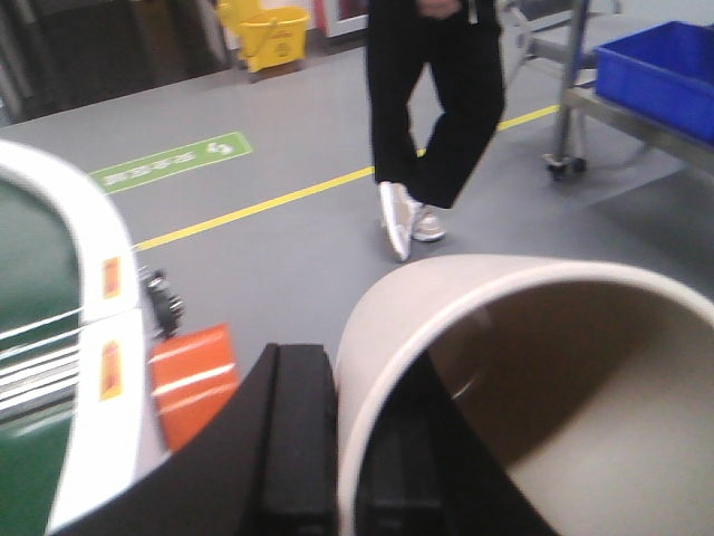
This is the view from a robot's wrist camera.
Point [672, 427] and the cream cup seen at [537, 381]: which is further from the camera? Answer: The cream cup seen at [537, 381].
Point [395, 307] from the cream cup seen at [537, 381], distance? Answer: 72 mm.
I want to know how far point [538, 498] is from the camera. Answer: 147 mm.
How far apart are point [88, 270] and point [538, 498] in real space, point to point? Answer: 651 mm.
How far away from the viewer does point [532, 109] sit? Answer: 2673 mm.
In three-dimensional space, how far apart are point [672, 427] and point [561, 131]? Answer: 2065 mm.
